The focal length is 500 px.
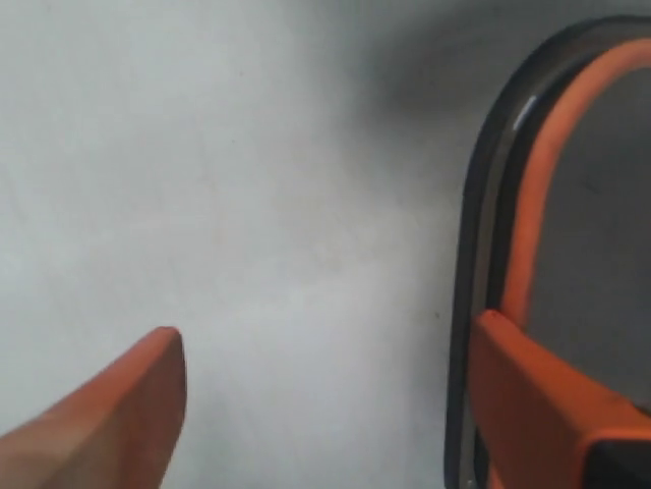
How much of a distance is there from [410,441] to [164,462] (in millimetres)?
128

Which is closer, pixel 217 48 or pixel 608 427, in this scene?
pixel 608 427

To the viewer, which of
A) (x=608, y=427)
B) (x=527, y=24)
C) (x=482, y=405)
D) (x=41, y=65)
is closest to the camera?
(x=608, y=427)

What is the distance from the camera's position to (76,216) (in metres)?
0.16

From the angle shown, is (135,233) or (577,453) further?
(135,233)

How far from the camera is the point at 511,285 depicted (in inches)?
4.90

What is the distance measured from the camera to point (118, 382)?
0.09m

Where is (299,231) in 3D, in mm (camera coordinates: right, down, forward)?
(-9, 3, 173)

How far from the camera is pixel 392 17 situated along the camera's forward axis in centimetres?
16.3

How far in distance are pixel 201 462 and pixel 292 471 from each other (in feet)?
0.12

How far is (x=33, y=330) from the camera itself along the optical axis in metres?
0.16

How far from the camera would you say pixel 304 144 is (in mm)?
166

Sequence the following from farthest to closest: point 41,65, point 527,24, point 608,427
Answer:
point 527,24 > point 41,65 > point 608,427

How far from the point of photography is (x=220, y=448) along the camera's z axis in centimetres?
18.7

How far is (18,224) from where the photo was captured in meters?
0.15

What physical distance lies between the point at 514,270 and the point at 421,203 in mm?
61

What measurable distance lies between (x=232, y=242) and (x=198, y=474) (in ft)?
0.29

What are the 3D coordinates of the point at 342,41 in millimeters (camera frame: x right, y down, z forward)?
(6, -58, 161)

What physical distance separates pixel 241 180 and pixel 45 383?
93 mm

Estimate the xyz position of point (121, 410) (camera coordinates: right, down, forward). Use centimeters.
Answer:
(-3.5, 3.2, 8.7)

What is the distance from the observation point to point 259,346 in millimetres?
181

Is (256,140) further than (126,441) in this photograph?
Yes
